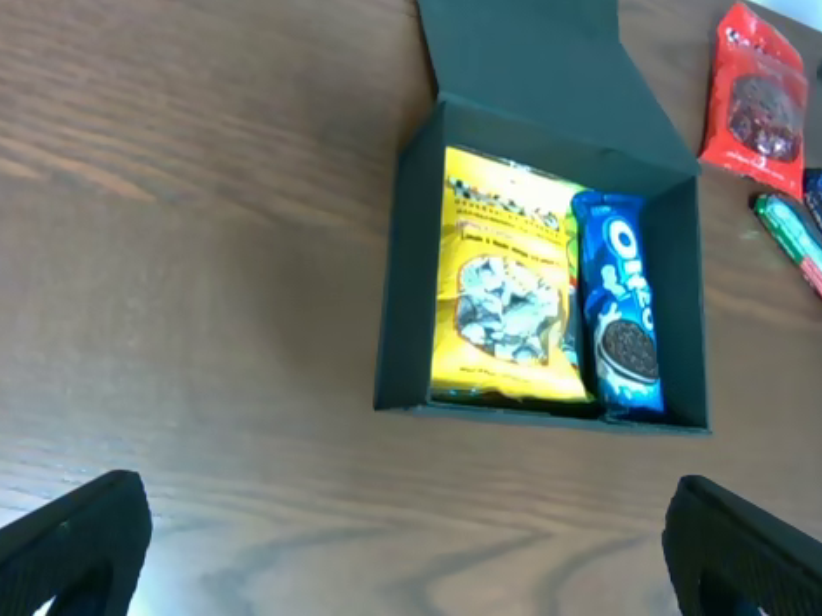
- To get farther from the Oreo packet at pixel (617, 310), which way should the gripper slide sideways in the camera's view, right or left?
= left
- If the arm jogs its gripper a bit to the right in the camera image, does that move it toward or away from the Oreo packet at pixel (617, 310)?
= toward
